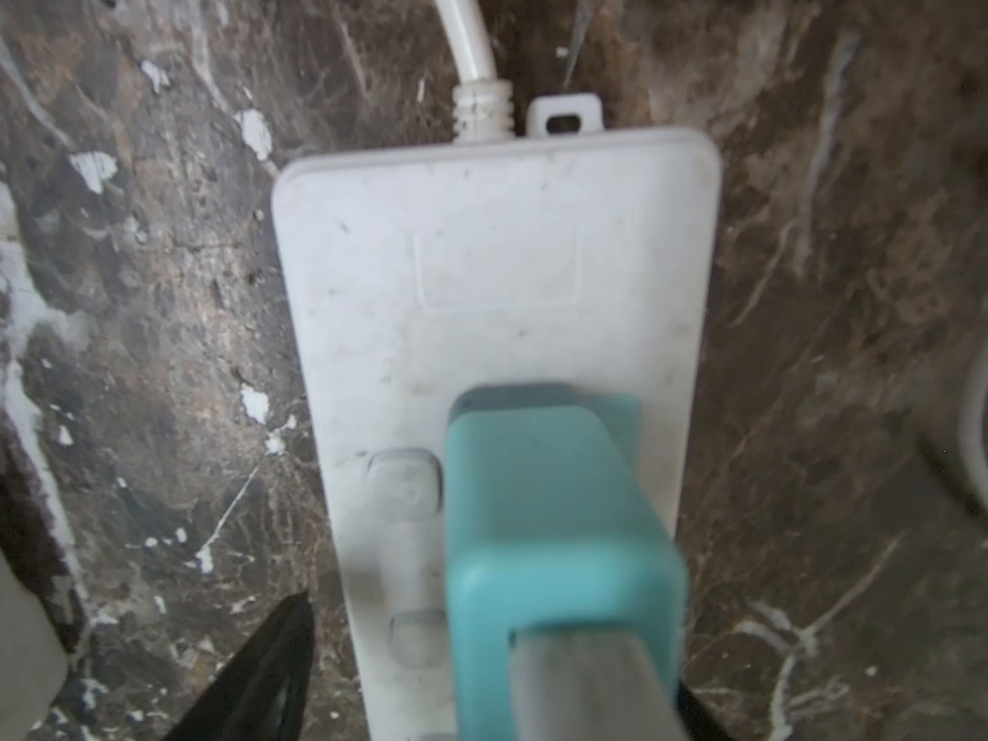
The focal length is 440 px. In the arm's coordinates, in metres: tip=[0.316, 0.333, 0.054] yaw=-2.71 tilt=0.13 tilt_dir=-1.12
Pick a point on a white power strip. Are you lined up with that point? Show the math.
White power strip: at (491, 266)
Going straight down, the gripper lands at: (440, 589)
Error right in the image ~ 0.009 m
Error up in the image ~ 0.069 m
Image right, in the arm's axes = (cos(yaw), sin(yaw)) = (cos(-2.71), sin(-2.71)) = (-0.908, -0.418)
Image up, in the arm's axes = (-sin(yaw), cos(yaw)) = (0.418, -0.908)
Move = error right * image right + error up * image up = 0.009 * (-0.908, -0.418) + 0.069 * (0.418, -0.908) = (0.021, -0.066) m
Goal = tip + move = (0.316, 0.333) + (0.021, -0.066) = (0.337, 0.267) m
Length of the move = sqrt(0.021**2 + (-0.066)**2) = 0.069 m
Lined up (within 0.02 m)? 0.069 >= 0.02, so no
